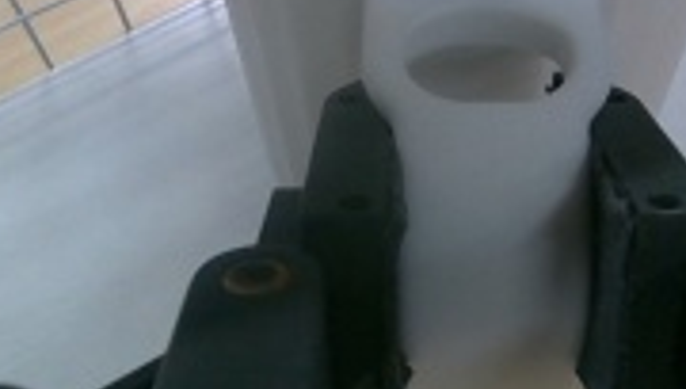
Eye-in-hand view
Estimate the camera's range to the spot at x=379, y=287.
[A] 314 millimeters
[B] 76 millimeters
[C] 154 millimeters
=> [B] 76 millimeters
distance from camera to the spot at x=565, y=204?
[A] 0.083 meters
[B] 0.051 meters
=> [A] 0.083 meters
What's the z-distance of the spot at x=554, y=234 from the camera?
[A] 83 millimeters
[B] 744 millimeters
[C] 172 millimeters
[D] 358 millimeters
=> [A] 83 millimeters
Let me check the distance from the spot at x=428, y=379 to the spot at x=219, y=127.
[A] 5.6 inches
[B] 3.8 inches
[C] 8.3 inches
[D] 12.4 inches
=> [A] 5.6 inches
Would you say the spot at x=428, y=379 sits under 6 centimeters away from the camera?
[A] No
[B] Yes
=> [A] No
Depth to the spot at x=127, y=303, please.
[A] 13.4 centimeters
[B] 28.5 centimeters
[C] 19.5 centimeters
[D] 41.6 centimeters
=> [C] 19.5 centimeters
